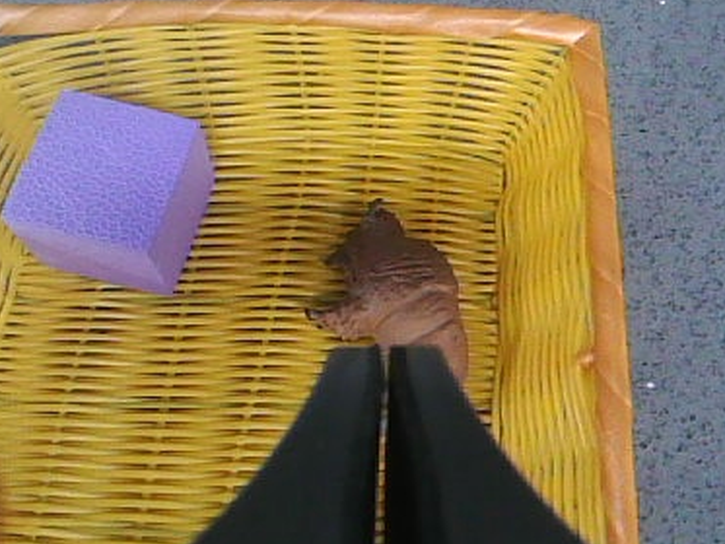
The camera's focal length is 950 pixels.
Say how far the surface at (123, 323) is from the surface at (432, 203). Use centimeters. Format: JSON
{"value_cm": 14.6}

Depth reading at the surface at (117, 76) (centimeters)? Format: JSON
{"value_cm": 42.9}

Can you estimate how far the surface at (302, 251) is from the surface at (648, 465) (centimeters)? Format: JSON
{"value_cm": 17.0}

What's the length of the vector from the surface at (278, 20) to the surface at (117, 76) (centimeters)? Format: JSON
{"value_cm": 7.9}

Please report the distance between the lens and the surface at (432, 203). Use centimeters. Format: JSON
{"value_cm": 43.6}

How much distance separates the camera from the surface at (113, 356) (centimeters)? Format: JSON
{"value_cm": 41.6}

